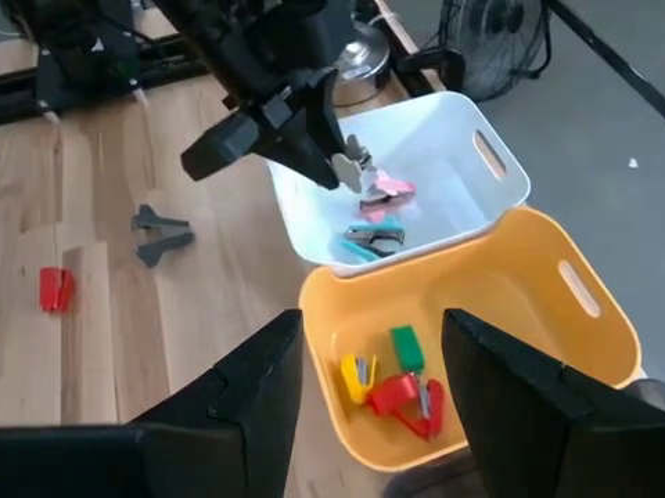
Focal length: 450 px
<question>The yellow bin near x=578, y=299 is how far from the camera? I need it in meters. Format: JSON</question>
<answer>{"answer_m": 0.328}</answer>
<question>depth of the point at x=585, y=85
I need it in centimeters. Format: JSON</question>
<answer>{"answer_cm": 181.3}</answer>
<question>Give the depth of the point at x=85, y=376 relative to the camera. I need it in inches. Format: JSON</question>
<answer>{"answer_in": 14.8}</answer>
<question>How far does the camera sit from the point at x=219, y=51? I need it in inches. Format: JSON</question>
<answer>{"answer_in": 11.7}</answer>
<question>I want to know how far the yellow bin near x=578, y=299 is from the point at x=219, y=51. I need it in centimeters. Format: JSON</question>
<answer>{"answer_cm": 30.9}</answer>
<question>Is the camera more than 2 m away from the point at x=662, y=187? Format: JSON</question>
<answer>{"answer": false}</answer>
